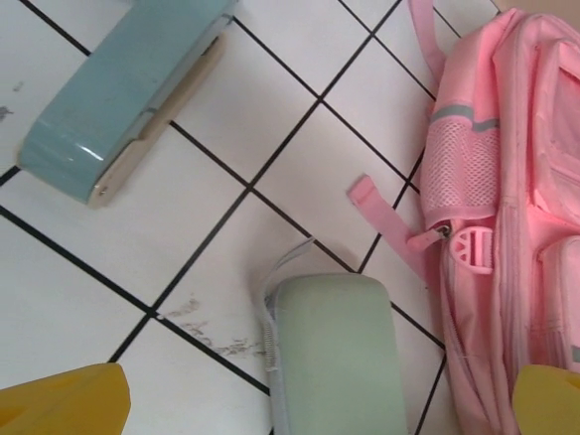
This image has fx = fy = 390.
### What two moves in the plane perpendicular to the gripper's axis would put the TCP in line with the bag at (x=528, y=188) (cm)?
right by 15.7cm; down by 2.2cm

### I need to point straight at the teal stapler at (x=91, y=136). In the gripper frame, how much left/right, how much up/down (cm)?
left by 10.4cm; up by 3.6cm

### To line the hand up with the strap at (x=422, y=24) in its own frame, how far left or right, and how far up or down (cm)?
right by 10.2cm; up by 9.3cm

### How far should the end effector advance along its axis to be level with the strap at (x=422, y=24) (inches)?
14.8in

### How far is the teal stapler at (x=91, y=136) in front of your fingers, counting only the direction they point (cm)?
11.0cm

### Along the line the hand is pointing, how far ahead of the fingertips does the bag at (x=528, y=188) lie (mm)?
211mm

